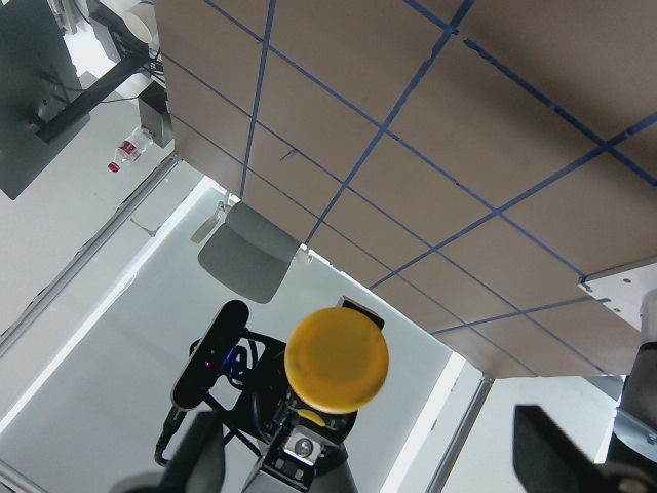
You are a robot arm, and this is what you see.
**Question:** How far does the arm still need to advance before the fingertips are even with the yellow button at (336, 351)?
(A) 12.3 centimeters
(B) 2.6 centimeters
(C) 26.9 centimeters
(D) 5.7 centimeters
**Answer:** (B)

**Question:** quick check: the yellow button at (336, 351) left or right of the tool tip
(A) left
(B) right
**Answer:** (A)

